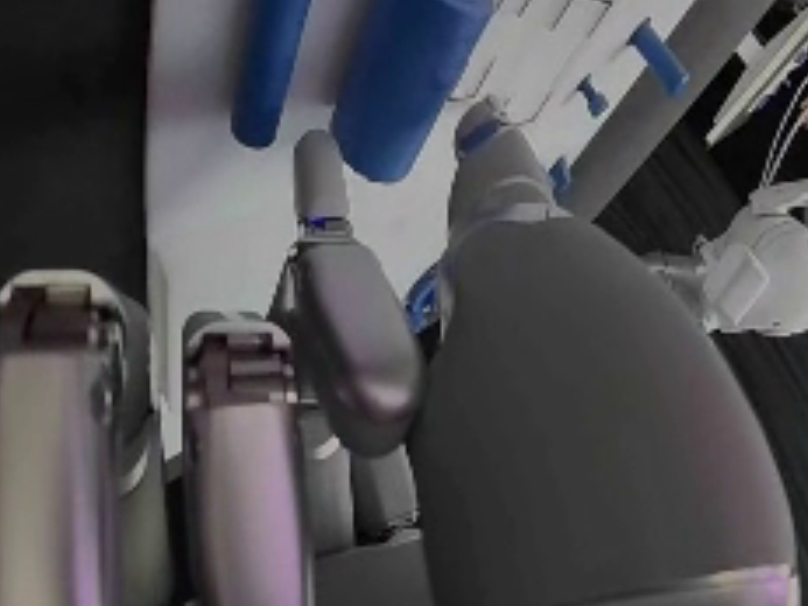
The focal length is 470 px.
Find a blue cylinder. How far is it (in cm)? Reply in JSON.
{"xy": [428, 12], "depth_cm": 11.8}
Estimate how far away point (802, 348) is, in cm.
187.5
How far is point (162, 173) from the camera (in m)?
0.131
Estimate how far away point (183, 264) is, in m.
0.169
